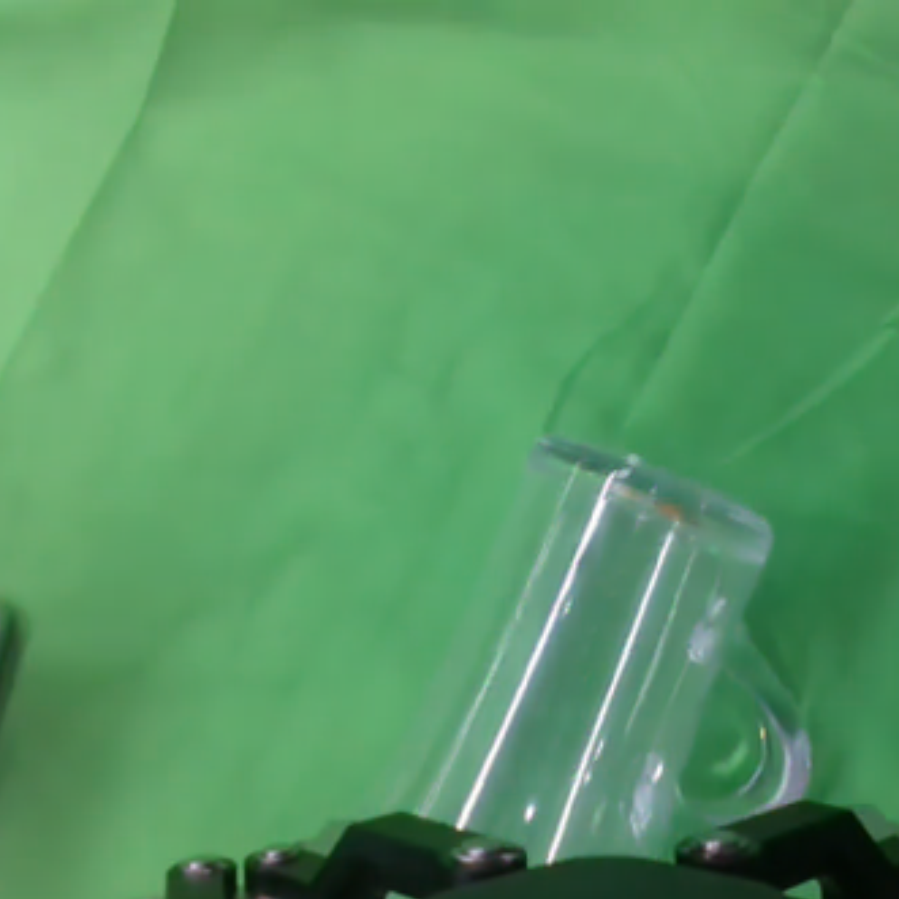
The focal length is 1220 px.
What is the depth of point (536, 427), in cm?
38.0
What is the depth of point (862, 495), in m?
0.38
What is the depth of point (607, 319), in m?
0.38
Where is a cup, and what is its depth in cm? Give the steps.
Pixel: (609, 742)
Edge pixels: (470, 613), (807, 749)
Size in pixels = √((807 − 470)² + (749 − 613)²) = 363 px
Actual size ≈ 11.3 cm
Distance = focal length × actual size / size in pixels = 1220 × 11.3 / 363 = 38.0 cm
